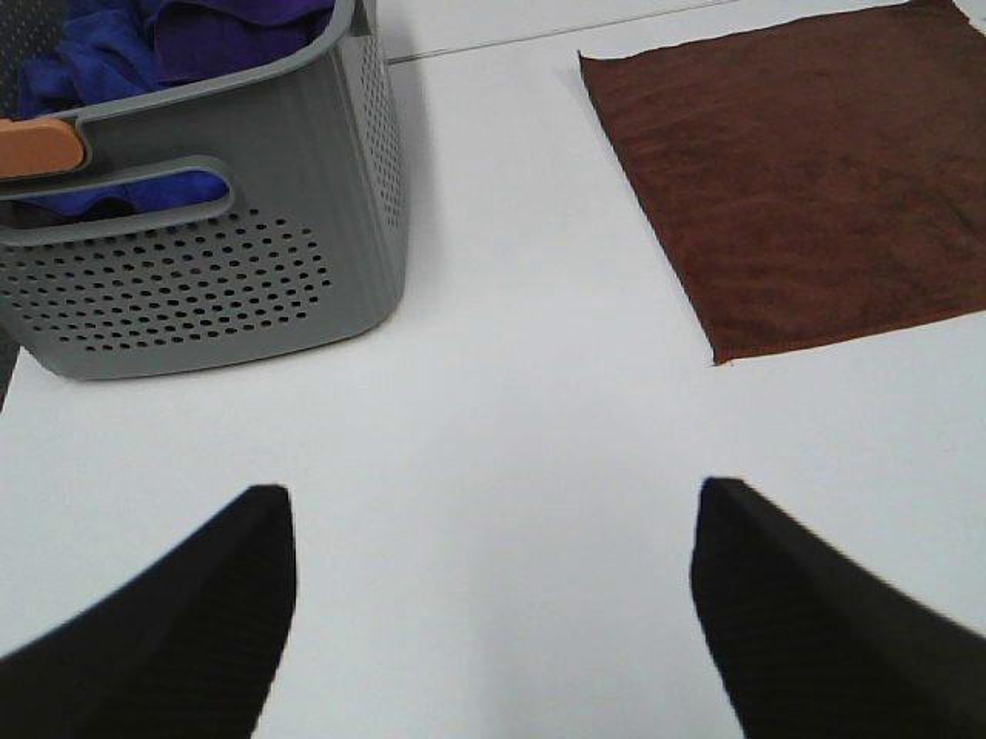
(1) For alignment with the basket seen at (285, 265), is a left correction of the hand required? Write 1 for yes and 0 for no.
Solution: 1
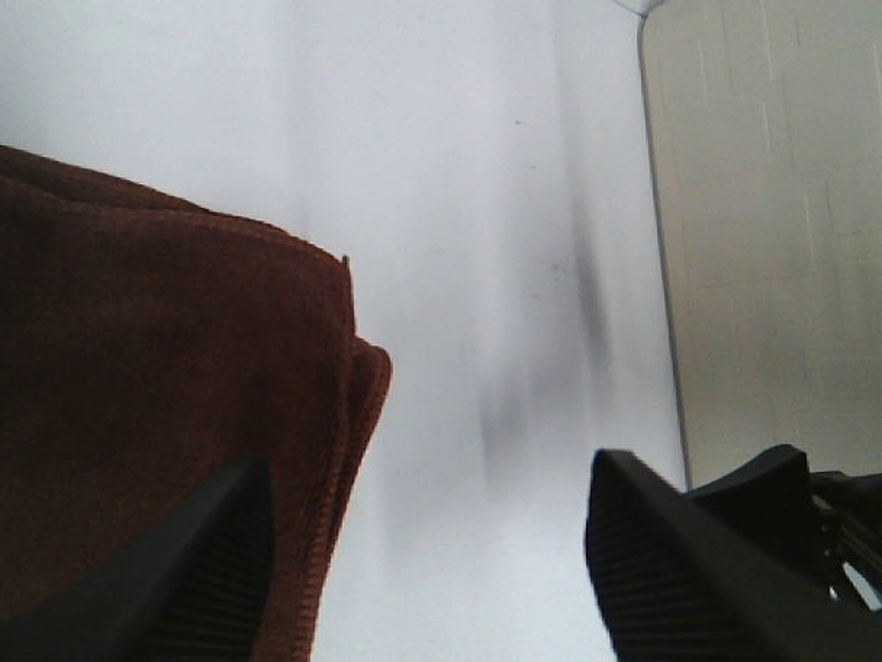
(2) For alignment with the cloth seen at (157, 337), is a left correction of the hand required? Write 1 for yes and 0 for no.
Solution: 1
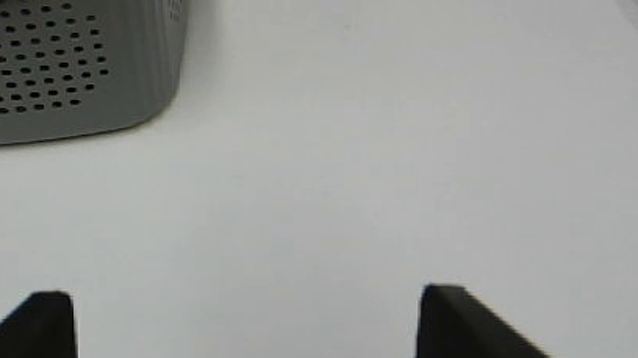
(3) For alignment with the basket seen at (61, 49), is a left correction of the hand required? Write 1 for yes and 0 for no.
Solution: 1
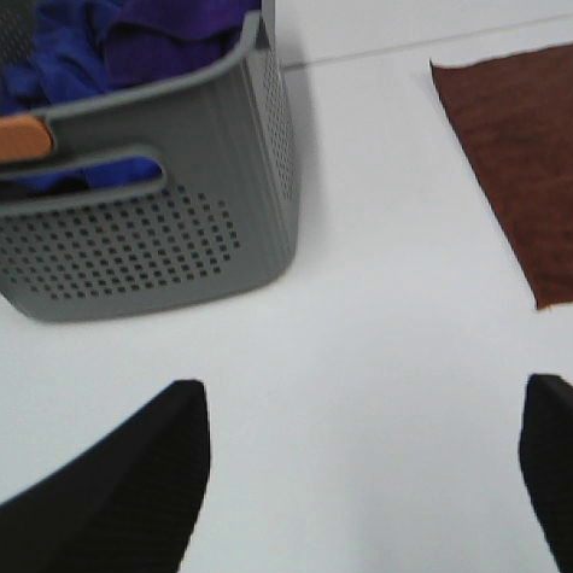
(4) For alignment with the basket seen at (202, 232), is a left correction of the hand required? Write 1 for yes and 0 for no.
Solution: 1
